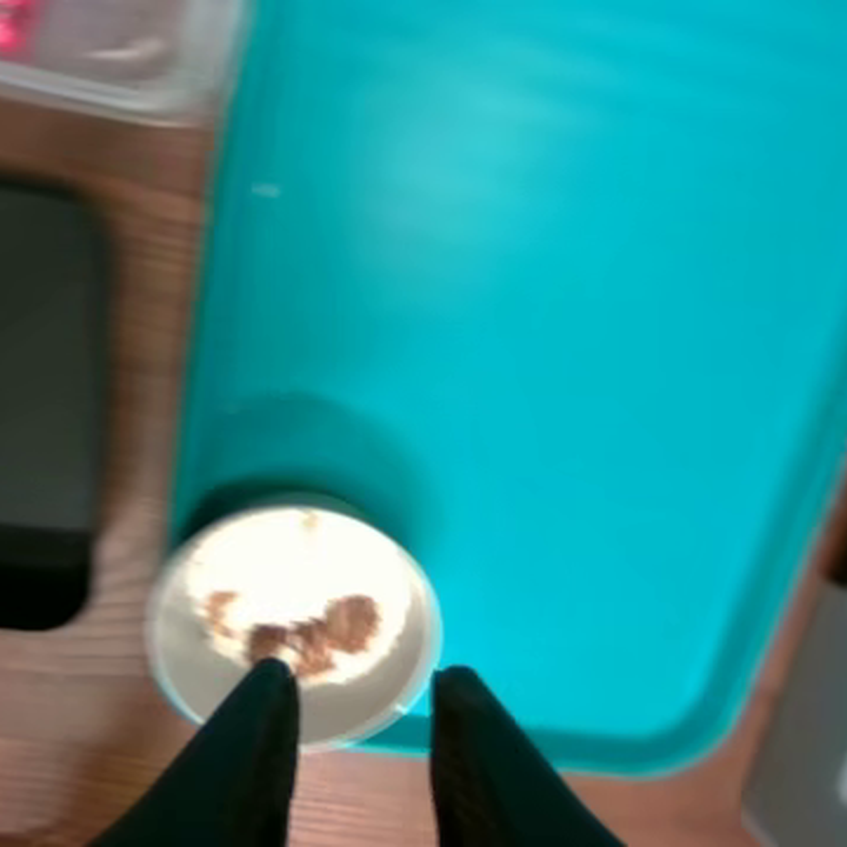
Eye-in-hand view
Q: how far forward along the tool axis is the teal tray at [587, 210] relative to the finger tips
I need it in centimeters. Roughly is fine. Say it as you would aloud.
A: Twenty-six centimetres
Q: What's the planar correction from the current tool axis to the teal tray (centimeters)? Roughly is fine. Say it as you would aloud.
A: Nine centimetres to the right, one centimetre up
